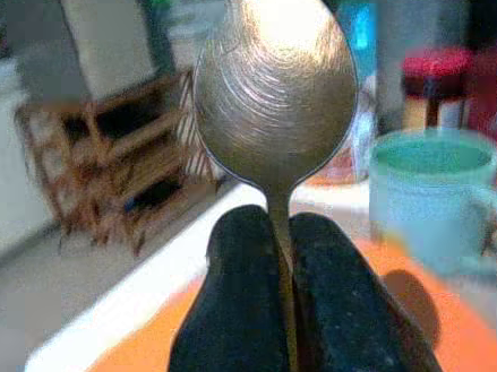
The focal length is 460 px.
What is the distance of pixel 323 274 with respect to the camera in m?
0.071

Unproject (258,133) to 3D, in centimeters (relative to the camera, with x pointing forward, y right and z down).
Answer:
(11.1, 0.2, -1.3)

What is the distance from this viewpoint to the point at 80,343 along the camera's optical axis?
0.307 m

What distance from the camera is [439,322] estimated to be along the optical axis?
25.9cm

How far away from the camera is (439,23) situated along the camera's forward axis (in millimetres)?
424

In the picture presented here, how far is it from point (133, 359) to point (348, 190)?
244mm

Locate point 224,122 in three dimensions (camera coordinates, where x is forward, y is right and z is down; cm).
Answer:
(11.3, -0.6, -1.5)

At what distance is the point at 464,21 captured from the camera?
1.378ft

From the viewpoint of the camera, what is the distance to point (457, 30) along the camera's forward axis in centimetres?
42.3

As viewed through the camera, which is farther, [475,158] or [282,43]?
[475,158]

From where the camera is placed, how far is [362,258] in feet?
0.259

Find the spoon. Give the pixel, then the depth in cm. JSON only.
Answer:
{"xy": [273, 85], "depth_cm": 11.1}

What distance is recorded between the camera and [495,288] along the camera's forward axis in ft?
0.946

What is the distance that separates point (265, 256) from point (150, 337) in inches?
9.16

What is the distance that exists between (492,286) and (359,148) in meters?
0.163

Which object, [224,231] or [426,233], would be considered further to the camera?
[426,233]

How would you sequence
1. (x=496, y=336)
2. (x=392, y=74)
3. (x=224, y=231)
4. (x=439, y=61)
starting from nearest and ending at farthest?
(x=224, y=231), (x=496, y=336), (x=439, y=61), (x=392, y=74)

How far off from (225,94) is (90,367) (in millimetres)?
215
